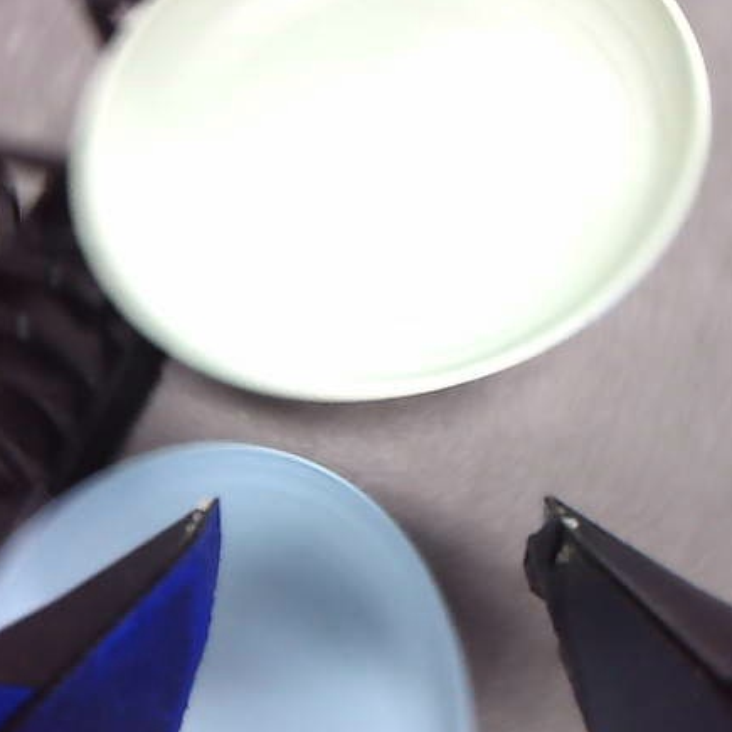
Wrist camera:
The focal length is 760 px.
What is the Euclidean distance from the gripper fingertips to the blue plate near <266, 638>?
I estimate 19.0 centimetres.

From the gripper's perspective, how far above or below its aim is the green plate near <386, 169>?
It's 3.9 centimetres up.

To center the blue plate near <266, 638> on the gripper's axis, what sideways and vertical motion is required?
Move the gripper 4.4 centimetres left and 12.7 centimetres down.

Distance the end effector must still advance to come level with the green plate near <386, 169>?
21.4 centimetres.

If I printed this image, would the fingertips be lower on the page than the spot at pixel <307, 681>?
No.

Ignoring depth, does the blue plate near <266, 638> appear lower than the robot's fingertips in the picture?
Yes.

